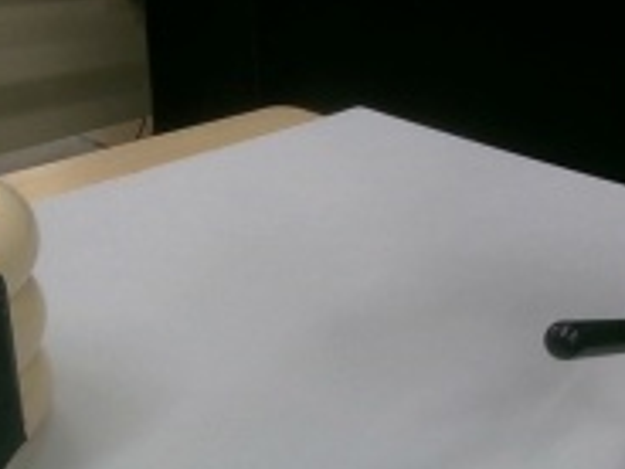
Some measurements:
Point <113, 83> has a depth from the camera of 1.904 meters.
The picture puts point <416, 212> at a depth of 0.528 meters.
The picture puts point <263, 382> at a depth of 0.336 meters.
